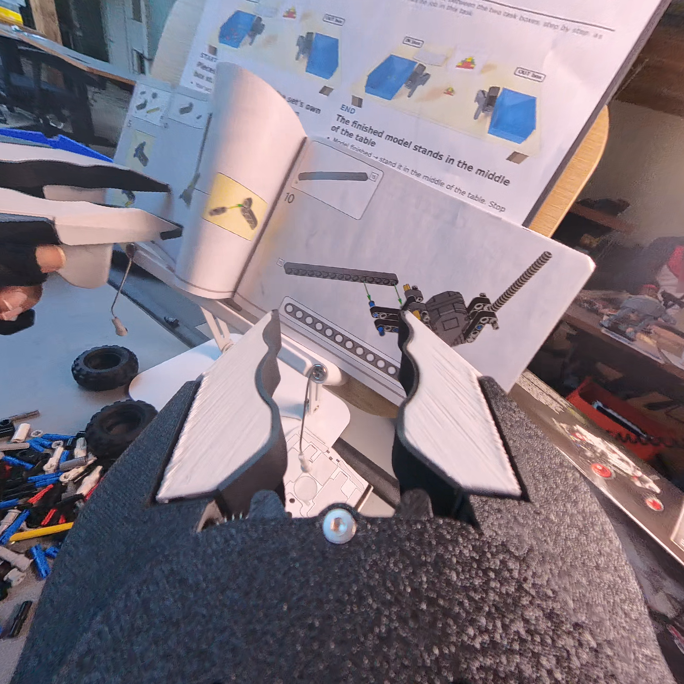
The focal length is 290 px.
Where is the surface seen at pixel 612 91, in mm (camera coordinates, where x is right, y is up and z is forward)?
(141, 131, 150)

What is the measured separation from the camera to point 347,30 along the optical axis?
0.190 m

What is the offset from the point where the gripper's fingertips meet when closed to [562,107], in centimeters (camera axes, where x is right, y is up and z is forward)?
(11.9, 11.3, 0.3)

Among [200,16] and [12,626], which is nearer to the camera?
[12,626]

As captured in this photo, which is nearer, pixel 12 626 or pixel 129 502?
pixel 129 502

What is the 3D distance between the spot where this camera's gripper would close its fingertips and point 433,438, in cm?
9.2

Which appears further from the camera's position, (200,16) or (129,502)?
(200,16)

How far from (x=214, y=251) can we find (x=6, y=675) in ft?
0.887

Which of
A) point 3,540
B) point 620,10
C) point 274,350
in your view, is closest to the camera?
point 274,350

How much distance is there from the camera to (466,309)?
0.170 m

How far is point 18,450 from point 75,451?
0.042 metres

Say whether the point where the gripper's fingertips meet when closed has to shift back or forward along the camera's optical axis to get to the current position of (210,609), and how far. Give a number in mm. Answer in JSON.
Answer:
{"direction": "back", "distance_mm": 110}

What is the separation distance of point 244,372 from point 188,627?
0.062 m

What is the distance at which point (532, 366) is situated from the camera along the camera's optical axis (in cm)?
204.2

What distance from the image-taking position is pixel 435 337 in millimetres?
112

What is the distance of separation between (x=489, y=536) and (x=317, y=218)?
0.612 ft

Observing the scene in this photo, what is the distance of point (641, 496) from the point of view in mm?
218

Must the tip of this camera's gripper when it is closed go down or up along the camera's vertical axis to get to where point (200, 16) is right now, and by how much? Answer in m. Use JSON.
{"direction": "up", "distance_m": 0.241}

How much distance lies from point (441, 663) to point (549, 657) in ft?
0.048

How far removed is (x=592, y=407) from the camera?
1.477 m

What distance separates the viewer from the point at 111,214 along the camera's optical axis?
0.172 meters

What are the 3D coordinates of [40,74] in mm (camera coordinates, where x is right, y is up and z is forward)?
(-2389, 2119, 2271)

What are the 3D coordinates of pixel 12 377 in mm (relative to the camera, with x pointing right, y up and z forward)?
(-333, -36, 290)

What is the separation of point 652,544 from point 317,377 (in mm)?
252

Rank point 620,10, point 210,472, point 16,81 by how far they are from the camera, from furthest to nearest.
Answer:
1. point 16,81
2. point 620,10
3. point 210,472

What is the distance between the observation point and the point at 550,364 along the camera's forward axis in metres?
2.069

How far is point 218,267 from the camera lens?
7.88 inches
